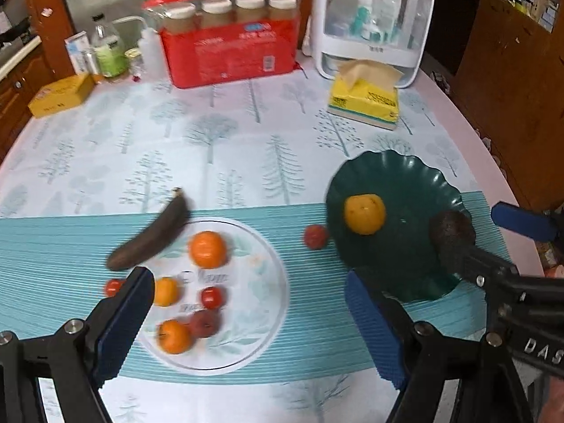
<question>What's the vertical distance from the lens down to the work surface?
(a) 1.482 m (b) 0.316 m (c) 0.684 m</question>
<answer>(b)</answer>
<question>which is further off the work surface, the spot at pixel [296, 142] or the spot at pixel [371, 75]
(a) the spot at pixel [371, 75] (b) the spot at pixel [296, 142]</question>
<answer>(a)</answer>
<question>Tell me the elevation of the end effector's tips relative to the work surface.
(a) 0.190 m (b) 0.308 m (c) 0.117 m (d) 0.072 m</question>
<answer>(a)</answer>
